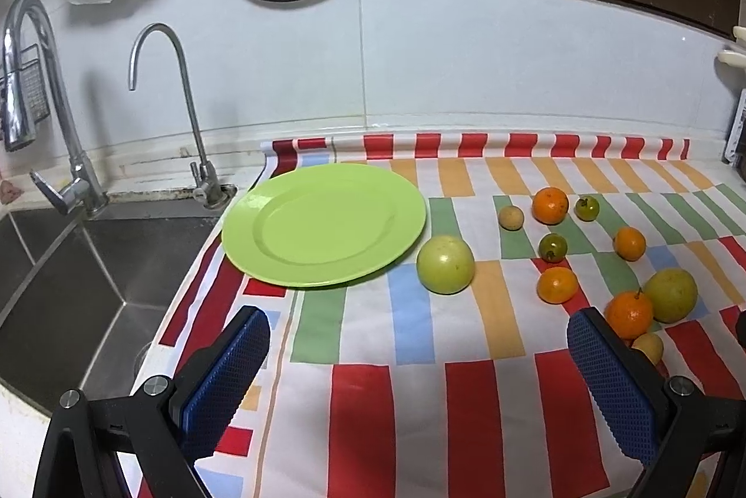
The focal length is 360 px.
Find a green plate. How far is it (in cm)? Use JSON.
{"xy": [322, 224], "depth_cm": 38.2}
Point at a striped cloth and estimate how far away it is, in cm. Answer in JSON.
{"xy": [408, 429], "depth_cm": 20.0}
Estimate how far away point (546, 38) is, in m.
0.458
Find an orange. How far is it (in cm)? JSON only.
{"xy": [548, 206], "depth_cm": 37.3}
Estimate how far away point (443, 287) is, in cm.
29.3
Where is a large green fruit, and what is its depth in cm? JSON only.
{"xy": [673, 288], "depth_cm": 24.1}
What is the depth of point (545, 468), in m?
0.171
